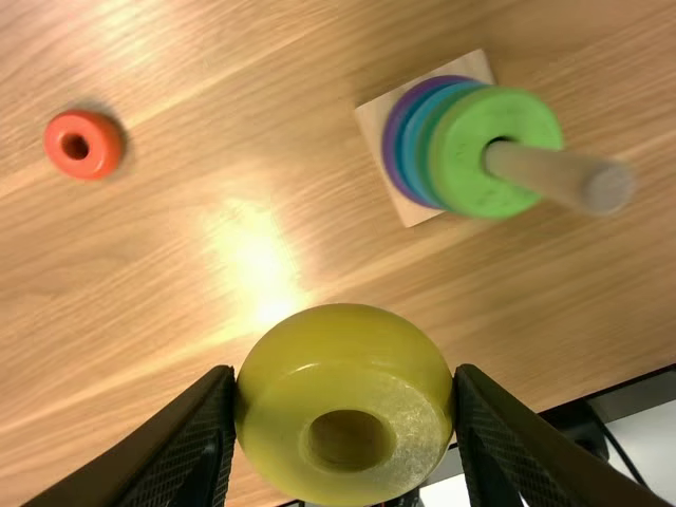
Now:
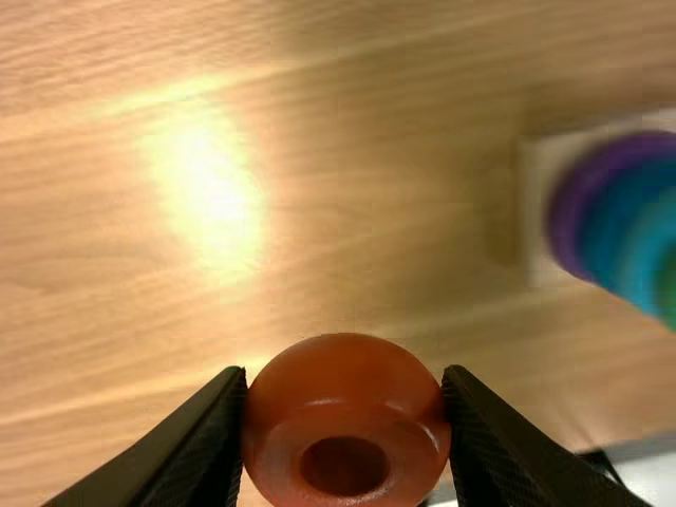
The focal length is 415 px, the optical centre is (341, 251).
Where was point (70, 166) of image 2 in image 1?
[55, 198]
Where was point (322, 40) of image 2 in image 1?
[192, 78]
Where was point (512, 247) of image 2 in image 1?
[391, 200]
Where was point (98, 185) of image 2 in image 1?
[74, 208]
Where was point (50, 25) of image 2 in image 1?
[30, 110]
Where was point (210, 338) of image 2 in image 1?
[175, 319]
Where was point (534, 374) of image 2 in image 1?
[466, 318]
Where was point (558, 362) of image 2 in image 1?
[484, 304]
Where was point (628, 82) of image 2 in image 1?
[426, 52]
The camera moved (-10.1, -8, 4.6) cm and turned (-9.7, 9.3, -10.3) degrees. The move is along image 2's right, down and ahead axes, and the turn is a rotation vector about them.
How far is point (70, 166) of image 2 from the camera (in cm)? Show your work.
Same point in image 1: (55, 198)
Lens distortion: small
With the camera's turn undone = (55, 198) rotated by (9.7, -9.3, 10.3) degrees = (-53, 43)
Shift in x = -53 − 70 = -123 px
Pixels from centre = -53 − 341 = -394 px
Depth = (focal length × move right − pixels from centre × move ahead) / shift = (415 × (-10.1) − (-394) × 4.6) / (-123) = (-4191.5 − (-1812.4)) / (-123) = -2379.1 / (-123) = 19.3 cm
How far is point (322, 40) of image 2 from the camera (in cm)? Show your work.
Same point in image 1: (192, 78)
Lens distortion: small
With the camera's turn undone = (192, 78) rotated by (9.7, -9.3, 10.3) degrees = (138, -65)
Shift in x = 138 − 322 = -184 px
Pixels from centre = 138 − 341 = -203 px
Depth = (focal length × move right − pixels from centre × move ahead) / shift = (415 × (-10.1) − (-203) × 4.6) / (-184) = (-4191.5 − (-933.8)) / (-184) = -3257.7 / (-184) = 17.7 cm
